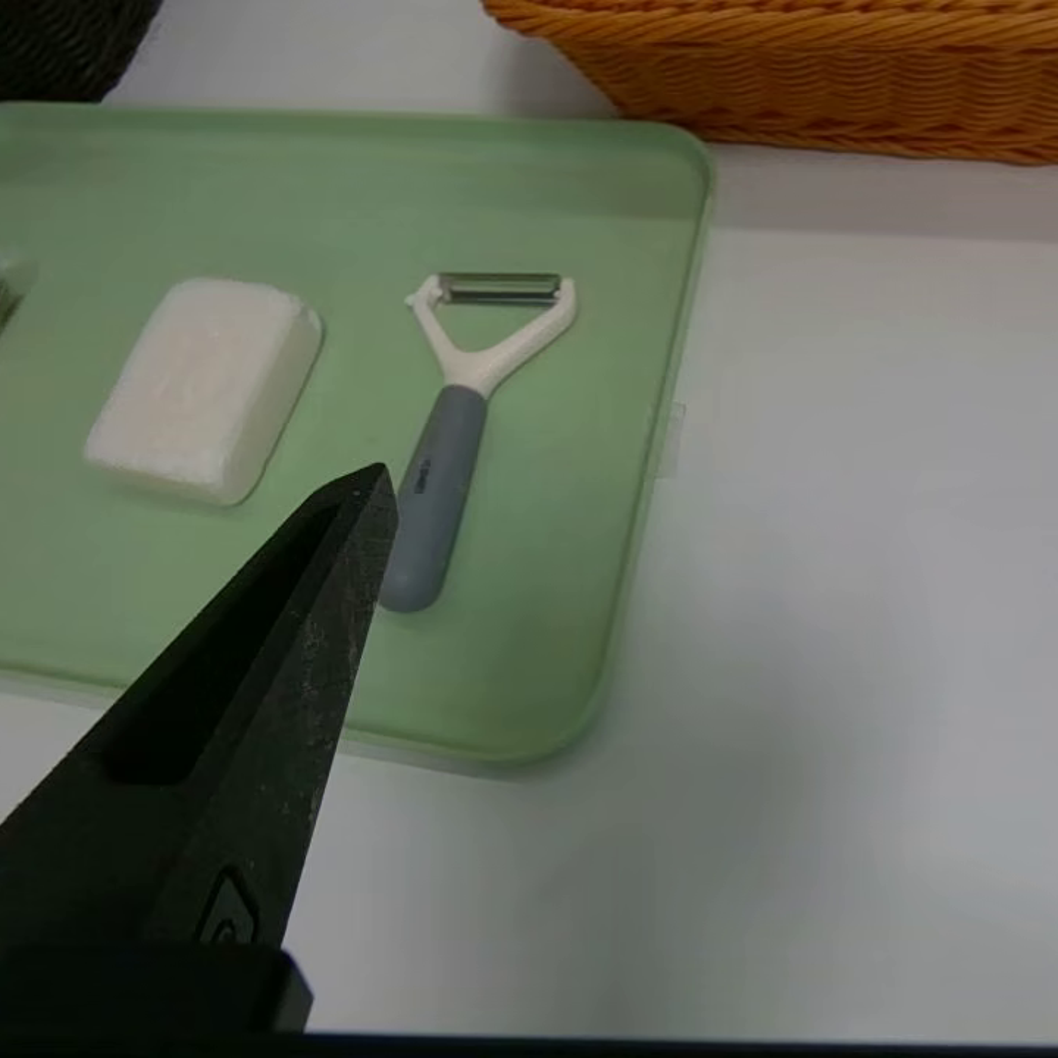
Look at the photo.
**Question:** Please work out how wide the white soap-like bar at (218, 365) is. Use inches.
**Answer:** roughly 2.4 in

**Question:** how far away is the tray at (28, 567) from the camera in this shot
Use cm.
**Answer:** roughly 35.2 cm

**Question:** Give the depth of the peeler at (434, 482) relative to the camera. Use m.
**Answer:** roughly 0.321 m

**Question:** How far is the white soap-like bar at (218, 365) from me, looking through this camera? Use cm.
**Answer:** roughly 34.5 cm

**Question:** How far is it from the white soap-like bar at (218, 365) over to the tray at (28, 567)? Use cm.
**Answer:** roughly 10.5 cm

